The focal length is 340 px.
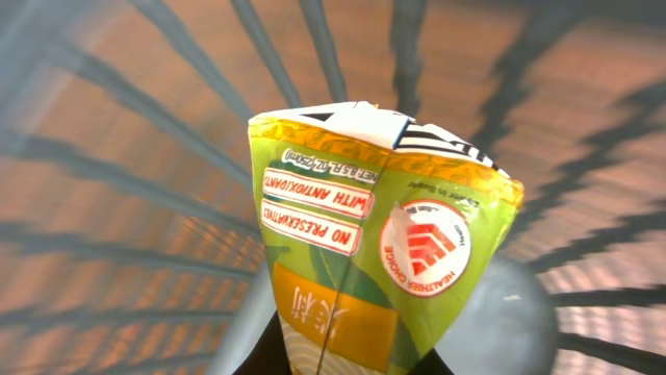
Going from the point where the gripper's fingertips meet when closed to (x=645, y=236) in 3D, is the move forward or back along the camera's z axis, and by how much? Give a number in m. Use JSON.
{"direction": "forward", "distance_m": 0.048}

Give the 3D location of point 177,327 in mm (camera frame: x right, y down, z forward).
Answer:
(-112, 98, 239)

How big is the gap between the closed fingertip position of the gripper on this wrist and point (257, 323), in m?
0.228

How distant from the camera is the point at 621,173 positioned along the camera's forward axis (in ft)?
0.415

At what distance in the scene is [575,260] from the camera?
0.188 meters

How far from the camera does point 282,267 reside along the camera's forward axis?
67 millimetres

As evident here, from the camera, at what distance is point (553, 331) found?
0.777 feet

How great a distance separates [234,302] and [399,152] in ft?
0.846

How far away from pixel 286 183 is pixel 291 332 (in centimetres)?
2.9

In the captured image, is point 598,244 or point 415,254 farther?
point 598,244

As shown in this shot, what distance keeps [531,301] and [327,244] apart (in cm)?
25.3

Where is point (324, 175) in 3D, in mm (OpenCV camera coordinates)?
(-2, -3, 66)

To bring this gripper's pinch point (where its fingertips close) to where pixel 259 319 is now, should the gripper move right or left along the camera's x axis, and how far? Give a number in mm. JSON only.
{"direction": "left", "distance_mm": 65}

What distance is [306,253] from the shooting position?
65 millimetres

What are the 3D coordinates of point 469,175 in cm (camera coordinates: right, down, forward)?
(2.6, -0.3, 6.4)

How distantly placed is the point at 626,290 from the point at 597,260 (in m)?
0.017

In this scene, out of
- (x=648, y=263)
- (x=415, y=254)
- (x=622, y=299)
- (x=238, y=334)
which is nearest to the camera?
(x=415, y=254)

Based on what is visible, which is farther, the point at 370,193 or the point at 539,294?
the point at 539,294

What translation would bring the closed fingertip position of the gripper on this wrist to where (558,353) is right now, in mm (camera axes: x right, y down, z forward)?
(154, 79, 133)

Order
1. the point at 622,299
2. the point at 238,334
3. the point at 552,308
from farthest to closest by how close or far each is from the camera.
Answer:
the point at 238,334 > the point at 552,308 > the point at 622,299

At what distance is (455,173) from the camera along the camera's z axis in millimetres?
64

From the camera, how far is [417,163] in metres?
0.064

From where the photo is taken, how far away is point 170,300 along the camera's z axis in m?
0.222

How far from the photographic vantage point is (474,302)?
0.270m
